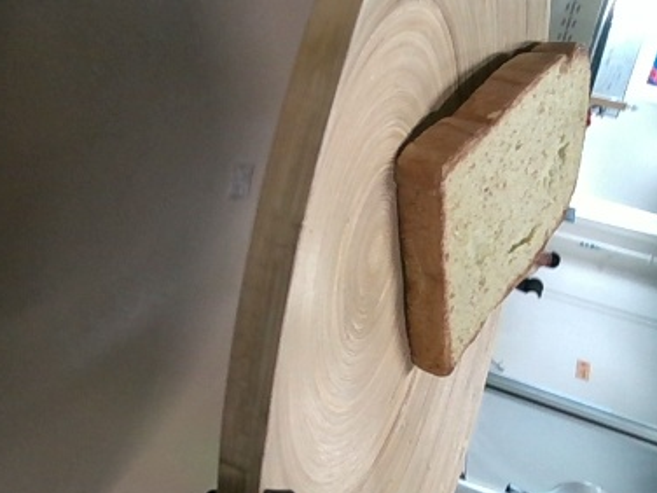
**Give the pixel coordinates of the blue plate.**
I can't see the blue plate here.

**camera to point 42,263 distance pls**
About 25.8 cm.

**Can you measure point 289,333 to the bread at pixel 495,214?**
About 11.6 cm.

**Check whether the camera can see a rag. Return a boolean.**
False

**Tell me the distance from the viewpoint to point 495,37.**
About 25.5 cm.

